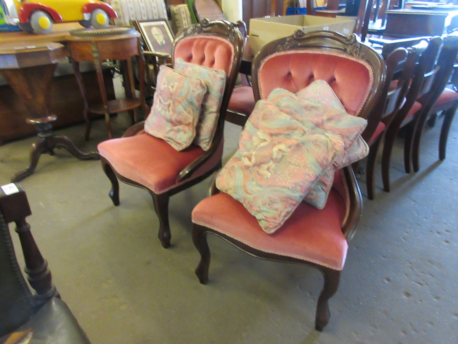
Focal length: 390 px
The actual distance between the dining chair with pink seat near <345, 193> and the pink seat cushion near <291, 236> is close to 29 centimetres.
The wooden chair frame near <348, 172> is roughly 49 centimetres across.
Straight-line distance, the floral patterned cushion near <275, 164> to the wooden chair frame near <348, 172>: 29 centimetres.
From one end to the other, the dining chair with pink seat near <345, 193> is roughly 102 centimetres.
